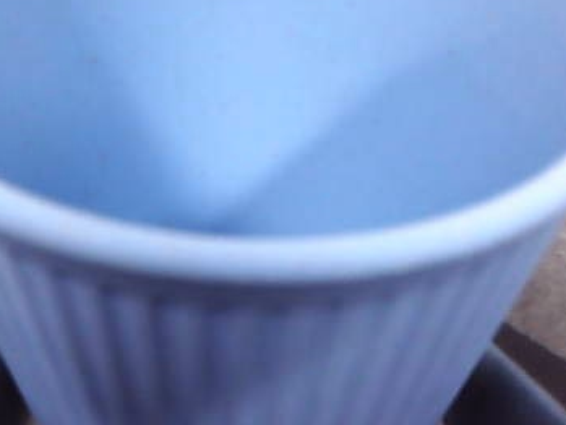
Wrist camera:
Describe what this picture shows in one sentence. A blurry close-up of a pale blue cup with a ribbed outside and a smooth inside, with dark shapes and a bit of brownish surface behind it.
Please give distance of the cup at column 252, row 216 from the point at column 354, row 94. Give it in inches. 1.2 inches
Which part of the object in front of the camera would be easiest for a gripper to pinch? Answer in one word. Rim
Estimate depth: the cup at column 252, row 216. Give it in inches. 5.2 inches
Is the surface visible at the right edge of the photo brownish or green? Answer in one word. Brownish
